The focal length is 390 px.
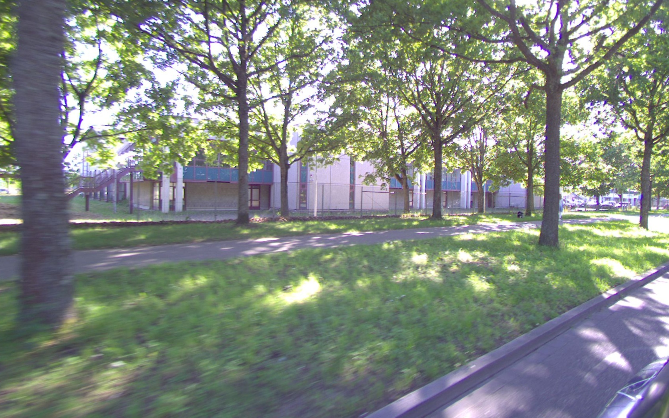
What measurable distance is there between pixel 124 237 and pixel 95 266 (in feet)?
11.8

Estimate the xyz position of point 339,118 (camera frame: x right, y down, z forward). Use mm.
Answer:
(208, -3993, 17907)

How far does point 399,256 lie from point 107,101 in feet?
38.6

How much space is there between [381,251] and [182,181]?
27.7 meters

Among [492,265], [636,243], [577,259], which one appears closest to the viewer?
[492,265]

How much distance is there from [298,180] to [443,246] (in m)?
26.3

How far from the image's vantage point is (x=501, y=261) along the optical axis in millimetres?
8879

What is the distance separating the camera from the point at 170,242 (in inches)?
367

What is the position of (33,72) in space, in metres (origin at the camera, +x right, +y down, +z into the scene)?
(-2.51, -1.10, 3.12)

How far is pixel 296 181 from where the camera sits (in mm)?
35844

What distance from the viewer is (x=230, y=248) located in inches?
348

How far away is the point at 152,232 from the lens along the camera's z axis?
10.7 meters

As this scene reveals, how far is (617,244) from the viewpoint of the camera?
11756mm

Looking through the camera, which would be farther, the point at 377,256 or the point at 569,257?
the point at 569,257

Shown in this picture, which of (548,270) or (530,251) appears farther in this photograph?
(530,251)

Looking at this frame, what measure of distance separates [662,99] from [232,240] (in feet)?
72.5

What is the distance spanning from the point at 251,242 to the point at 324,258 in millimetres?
2836

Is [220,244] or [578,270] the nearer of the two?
[578,270]

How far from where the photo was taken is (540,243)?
11.2 meters

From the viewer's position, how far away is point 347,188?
38395 mm

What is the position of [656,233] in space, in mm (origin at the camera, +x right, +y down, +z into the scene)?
(12729, 921, 16099)

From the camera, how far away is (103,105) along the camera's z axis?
13597 mm

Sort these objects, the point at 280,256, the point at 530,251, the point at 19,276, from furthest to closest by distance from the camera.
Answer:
1. the point at 530,251
2. the point at 280,256
3. the point at 19,276
